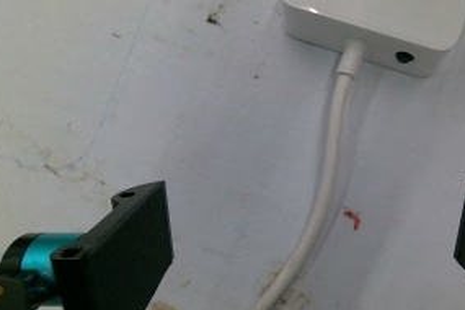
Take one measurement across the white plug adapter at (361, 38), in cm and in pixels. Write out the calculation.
True span: about 7.7 cm
Endpoints: (299, 38), (457, 38)
Span in pixels = 457 - 299 = 158 px
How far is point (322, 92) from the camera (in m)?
0.190
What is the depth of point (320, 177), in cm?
18.7
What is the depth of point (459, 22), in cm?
15.8
